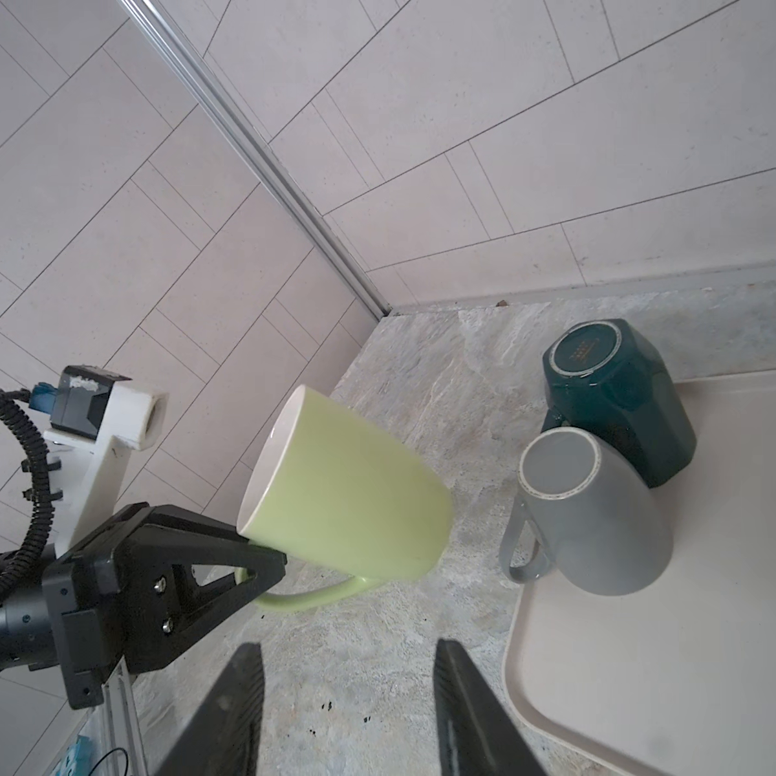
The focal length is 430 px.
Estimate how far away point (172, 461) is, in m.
0.744
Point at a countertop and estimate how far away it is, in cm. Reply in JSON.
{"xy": [425, 376], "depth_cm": 65.0}
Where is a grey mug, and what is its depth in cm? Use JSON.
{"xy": [593, 517], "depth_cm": 27.1}
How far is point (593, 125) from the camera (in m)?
0.392
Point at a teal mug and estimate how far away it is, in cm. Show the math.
Location: (614, 389)
Edge pixels: (544, 354), (694, 433)
Size in pixels = √((694 − 544)² + (433 − 354)²) = 170 px
Real size ≈ 12.2 cm
Depth = focal length × real size ÷ size in pixels = 430 × 12.2 ÷ 170 = 30.9 cm
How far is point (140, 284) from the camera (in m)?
0.690
